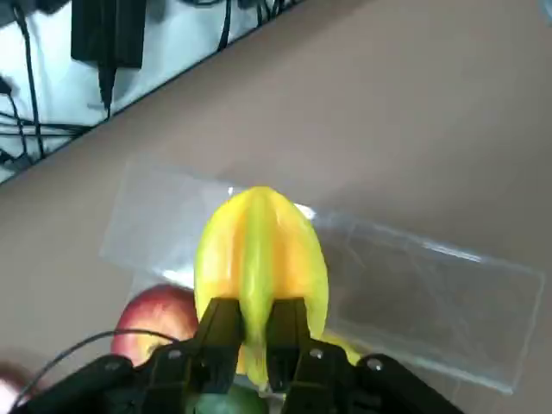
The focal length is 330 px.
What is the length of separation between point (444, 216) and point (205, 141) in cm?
27.7

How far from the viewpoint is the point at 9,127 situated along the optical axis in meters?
0.407

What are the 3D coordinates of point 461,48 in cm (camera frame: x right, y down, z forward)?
(19.9, -17.6, 36.0)

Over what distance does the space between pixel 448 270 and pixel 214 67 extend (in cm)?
32.5

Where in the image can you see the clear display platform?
(414, 293)

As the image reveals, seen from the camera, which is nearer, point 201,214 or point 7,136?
point 201,214

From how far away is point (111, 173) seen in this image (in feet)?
1.296

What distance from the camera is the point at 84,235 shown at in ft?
1.299

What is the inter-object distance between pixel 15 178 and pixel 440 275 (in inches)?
18.77

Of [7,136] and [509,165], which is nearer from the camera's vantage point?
[509,165]

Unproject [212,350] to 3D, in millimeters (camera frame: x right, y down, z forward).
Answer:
(-22, 47, 111)

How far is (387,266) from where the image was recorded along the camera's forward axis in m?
0.218

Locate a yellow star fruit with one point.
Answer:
(259, 251)

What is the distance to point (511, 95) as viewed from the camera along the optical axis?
1.157 ft

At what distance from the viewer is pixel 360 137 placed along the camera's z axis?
0.367 metres

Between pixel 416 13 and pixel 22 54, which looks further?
pixel 22 54

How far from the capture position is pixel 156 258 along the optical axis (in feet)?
0.763

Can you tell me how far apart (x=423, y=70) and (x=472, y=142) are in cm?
9.5

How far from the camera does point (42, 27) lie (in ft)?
1.358
